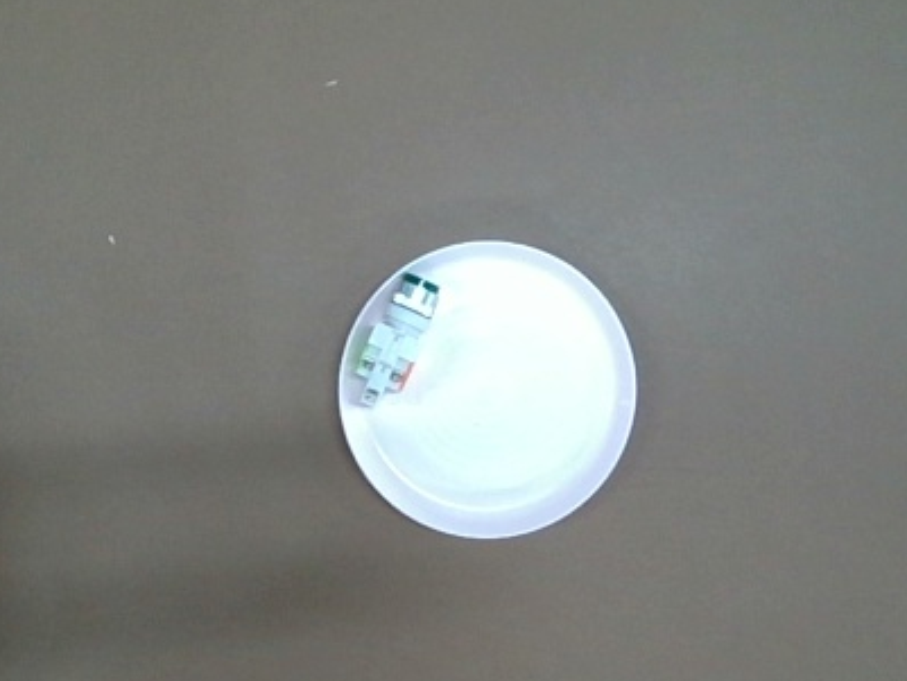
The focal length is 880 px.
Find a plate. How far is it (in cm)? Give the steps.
Pixel: (503, 433)
Endpoints: (338, 390), (634, 390)
Apparent span = 634 - 338 = 296 px
Actual span ≈ 18.5 cm
Depth = focal length · actual span / apparent span = 880 · 18.5 / 296 = 55.0 cm
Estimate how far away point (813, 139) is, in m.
0.544
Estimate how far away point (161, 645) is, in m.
0.576
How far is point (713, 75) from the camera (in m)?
0.538
